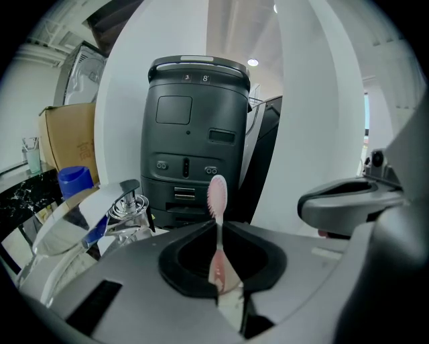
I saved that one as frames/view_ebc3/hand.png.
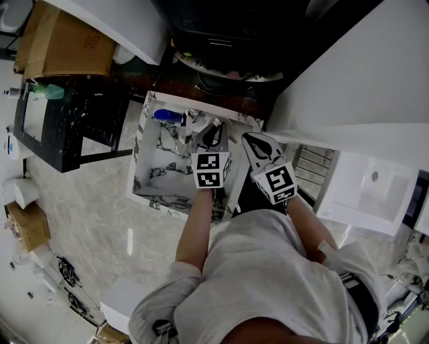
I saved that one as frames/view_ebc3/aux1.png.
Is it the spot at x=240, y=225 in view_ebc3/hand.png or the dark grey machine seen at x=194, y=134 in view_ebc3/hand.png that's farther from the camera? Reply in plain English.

The farther one is the dark grey machine seen at x=194, y=134 in view_ebc3/hand.png.

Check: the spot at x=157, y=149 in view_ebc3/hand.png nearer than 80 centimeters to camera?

Yes.

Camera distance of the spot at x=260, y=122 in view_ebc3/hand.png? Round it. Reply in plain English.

65 centimeters or so.

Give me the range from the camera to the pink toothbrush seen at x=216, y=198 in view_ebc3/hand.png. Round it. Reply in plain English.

Maybe 9 centimeters.

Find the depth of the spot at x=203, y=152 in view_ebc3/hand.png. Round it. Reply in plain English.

Its depth is about 43 centimeters.

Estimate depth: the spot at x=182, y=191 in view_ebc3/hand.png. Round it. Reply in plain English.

Maybe 47 centimeters.

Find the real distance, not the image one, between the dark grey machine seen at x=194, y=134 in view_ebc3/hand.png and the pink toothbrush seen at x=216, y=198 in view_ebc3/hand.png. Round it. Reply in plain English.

Roughly 37 centimeters in a straight line.

